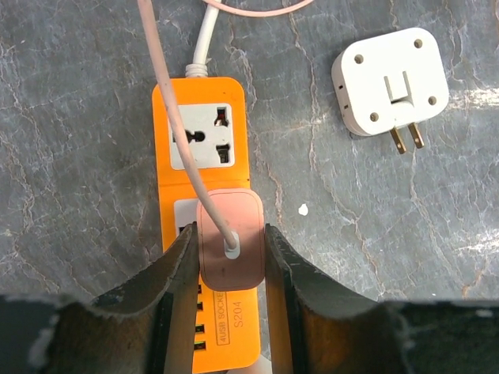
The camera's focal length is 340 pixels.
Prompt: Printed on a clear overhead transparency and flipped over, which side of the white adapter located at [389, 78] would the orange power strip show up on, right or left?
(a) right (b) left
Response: a

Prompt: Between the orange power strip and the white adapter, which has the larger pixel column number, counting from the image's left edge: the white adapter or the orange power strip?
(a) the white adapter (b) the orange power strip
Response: a

